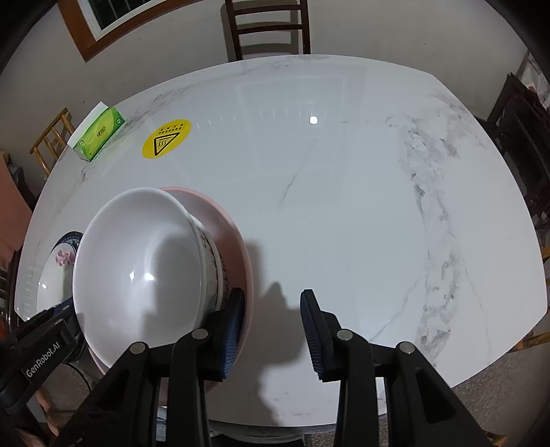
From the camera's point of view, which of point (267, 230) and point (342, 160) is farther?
point (342, 160)

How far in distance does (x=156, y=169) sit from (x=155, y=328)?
9.10 inches

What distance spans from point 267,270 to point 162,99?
1.573ft

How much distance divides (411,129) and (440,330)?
0.289 m

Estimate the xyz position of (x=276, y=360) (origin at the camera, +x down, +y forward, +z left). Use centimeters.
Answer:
(10.5, 15.9, -0.5)

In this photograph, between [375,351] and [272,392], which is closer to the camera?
[375,351]

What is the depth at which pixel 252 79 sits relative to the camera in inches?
13.72

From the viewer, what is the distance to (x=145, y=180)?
262mm

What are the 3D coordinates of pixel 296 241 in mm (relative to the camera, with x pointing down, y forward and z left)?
(4, 199, -24)

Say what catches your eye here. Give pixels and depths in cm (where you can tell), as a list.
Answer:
- pink bowl [237,248]: 12.9 cm
- white bowl [144,271]: 14.8 cm
- dark wooden chair [268,27]

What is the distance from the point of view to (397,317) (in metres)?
0.159

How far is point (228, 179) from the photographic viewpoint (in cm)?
23.9

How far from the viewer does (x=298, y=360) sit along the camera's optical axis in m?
0.157

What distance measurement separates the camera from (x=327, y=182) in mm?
222

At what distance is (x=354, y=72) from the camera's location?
1.104 ft

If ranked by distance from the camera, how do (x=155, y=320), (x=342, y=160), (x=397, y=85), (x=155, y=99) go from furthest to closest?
(x=155, y=99), (x=397, y=85), (x=342, y=160), (x=155, y=320)

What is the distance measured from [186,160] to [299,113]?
0.595 feet

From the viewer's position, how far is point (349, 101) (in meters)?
0.285
